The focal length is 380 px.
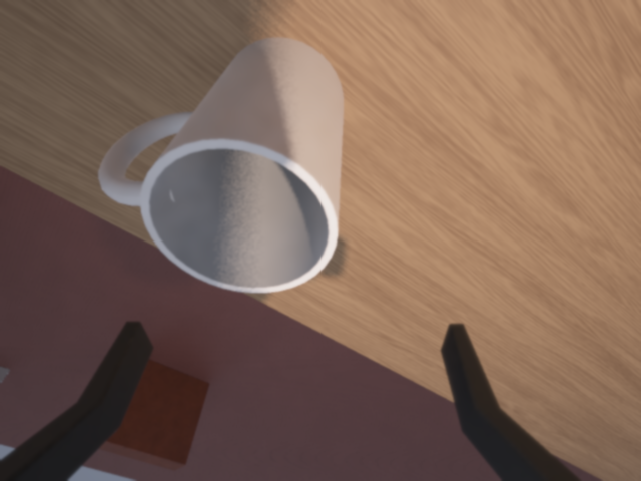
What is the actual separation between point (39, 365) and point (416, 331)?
2.725 meters

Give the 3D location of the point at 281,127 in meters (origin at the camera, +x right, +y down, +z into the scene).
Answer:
(-0.013, -0.037, 0.123)

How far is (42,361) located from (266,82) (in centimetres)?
278.2

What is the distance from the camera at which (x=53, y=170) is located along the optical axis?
10.13 inches

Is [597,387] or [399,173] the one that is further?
[597,387]

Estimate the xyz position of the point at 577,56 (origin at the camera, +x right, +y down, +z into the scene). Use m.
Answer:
(0.129, -0.092, 0.189)

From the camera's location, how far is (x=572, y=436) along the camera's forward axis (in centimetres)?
48.2

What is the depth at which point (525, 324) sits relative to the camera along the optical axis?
335 millimetres

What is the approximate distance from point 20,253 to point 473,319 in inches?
75.40

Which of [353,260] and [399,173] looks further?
[353,260]

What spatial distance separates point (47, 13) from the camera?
7.56 inches

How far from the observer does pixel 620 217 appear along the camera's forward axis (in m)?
0.253

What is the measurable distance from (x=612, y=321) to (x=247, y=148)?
36.0 centimetres

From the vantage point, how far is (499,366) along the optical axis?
0.384 m

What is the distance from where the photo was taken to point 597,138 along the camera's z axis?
21.7 centimetres

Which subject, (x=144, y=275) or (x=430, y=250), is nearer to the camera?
(x=430, y=250)

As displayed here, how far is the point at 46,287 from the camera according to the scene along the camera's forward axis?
176.5cm

